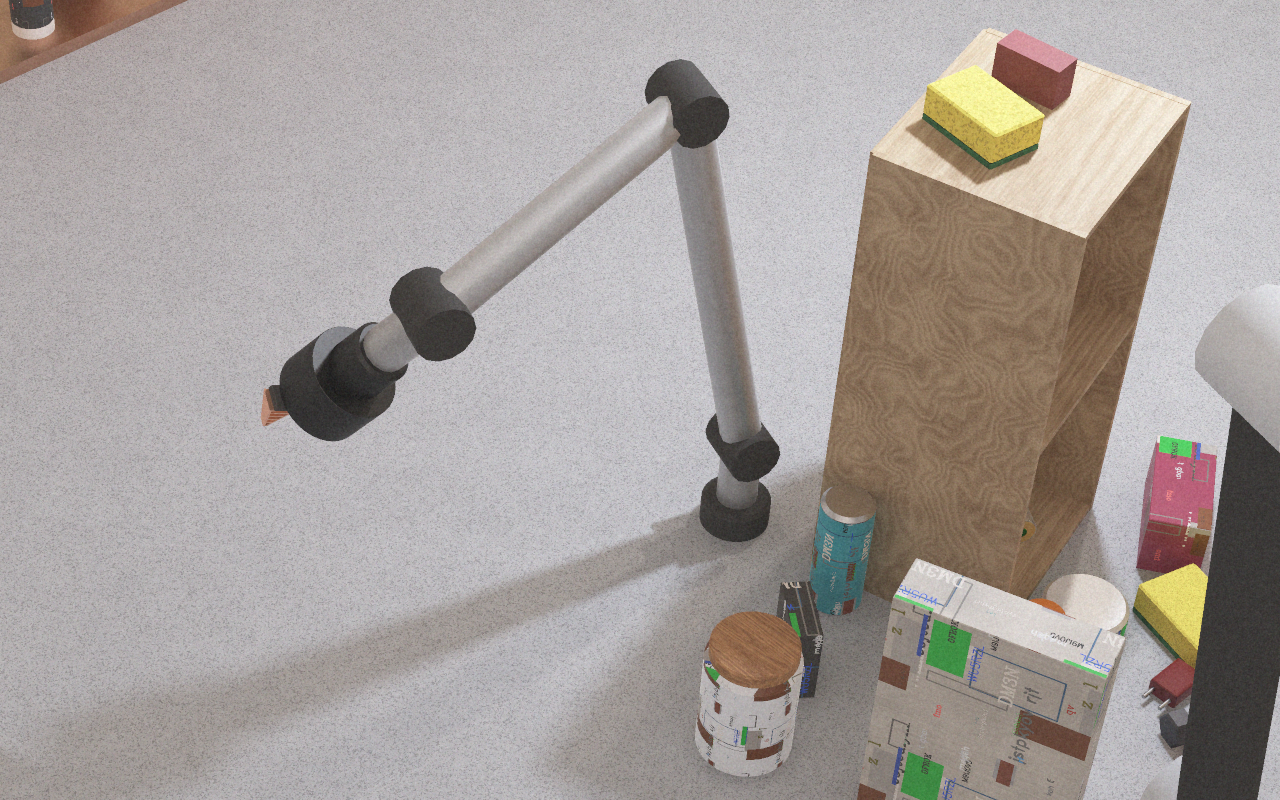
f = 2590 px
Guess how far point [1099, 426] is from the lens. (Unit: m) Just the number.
2.57
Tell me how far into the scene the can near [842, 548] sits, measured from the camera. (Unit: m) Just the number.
2.45
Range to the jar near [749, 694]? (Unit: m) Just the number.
2.28
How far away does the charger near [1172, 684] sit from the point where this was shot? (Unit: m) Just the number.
2.45
